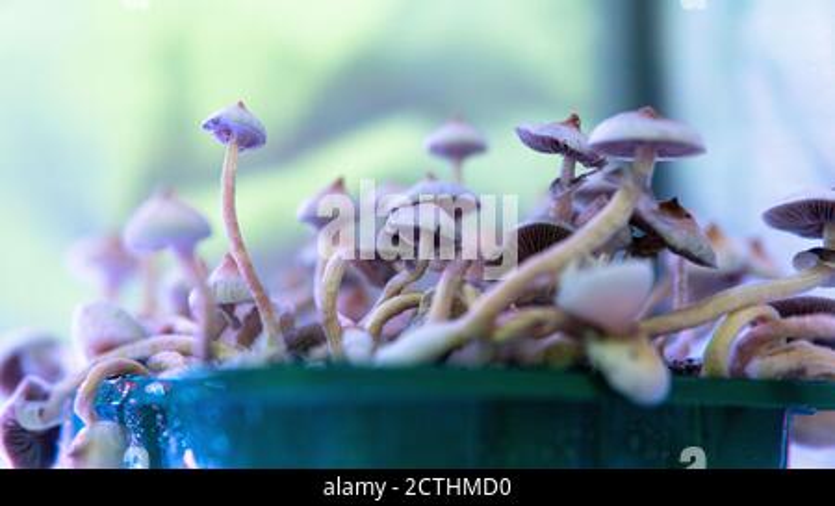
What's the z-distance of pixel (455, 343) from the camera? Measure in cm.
31.0 centimeters.

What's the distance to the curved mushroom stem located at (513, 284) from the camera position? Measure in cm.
32.3 centimeters.

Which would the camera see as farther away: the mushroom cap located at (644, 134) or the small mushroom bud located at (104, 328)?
The small mushroom bud.

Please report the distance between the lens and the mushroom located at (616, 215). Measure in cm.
33.9 centimeters.

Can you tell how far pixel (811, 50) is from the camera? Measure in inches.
20.8 inches.

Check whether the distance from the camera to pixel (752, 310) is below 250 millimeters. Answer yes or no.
No.

